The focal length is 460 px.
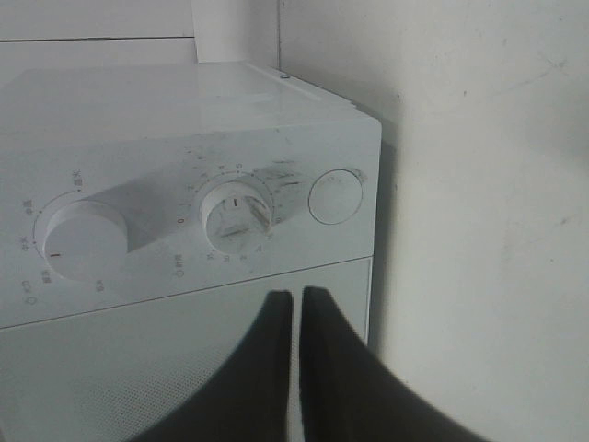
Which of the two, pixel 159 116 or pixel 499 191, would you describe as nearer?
pixel 499 191

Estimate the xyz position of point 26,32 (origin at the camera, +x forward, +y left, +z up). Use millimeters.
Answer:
(899, 520, 331)

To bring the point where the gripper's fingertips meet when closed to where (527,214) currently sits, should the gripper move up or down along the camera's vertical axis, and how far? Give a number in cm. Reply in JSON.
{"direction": "up", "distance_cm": 2.7}

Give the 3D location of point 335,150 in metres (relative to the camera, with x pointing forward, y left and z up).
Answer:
(0.263, -0.024, 0.030)

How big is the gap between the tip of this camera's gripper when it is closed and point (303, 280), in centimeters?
17.2

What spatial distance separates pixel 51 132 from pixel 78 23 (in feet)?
2.69

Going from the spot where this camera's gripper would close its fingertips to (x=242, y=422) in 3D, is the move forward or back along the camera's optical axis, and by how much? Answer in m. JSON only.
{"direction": "back", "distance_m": 0.057}

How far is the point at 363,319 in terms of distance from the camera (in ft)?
1.05

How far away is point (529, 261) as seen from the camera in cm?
19.9

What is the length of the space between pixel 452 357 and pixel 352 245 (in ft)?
0.28

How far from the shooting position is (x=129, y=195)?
9.15 inches

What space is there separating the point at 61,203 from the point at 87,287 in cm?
4.9

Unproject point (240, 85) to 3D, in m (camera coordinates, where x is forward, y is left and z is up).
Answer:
(0.361, 0.042, 0.093)

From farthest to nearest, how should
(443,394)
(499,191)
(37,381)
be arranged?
(443,394) → (37,381) → (499,191)

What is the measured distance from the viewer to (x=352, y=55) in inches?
12.96

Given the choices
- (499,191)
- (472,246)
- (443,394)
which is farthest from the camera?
(443,394)

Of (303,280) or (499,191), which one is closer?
(499,191)

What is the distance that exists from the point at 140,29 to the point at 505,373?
95.4 centimetres

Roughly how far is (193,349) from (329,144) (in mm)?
150

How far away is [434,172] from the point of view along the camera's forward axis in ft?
0.83

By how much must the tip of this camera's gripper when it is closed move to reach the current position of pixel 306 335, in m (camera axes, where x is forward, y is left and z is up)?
(-0.023, -0.002, 0.003)

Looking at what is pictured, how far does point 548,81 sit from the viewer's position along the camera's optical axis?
178 mm

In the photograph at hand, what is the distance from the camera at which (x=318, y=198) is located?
27.1 cm

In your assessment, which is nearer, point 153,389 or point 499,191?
point 499,191

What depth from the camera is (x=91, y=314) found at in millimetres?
251

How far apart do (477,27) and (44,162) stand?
207mm

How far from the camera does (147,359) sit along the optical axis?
0.901ft
